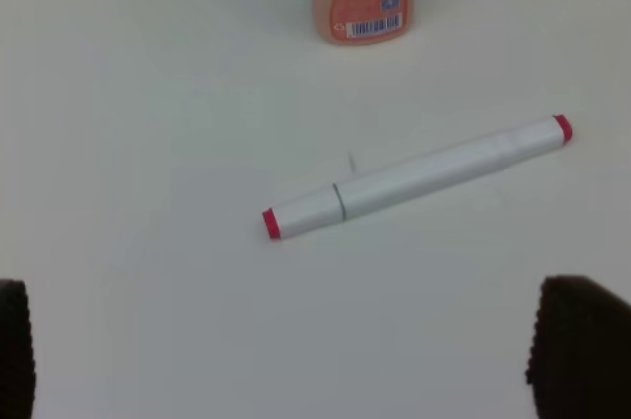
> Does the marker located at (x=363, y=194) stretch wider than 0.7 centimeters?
Yes.
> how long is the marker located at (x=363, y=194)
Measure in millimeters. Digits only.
155
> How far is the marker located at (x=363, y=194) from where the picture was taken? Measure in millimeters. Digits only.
380
